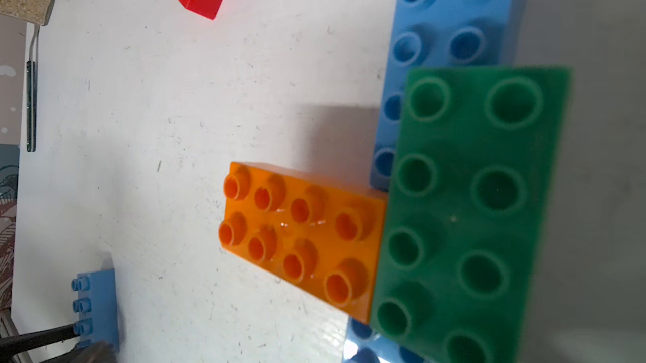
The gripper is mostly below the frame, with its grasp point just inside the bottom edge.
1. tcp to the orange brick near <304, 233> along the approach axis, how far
19 millimetres
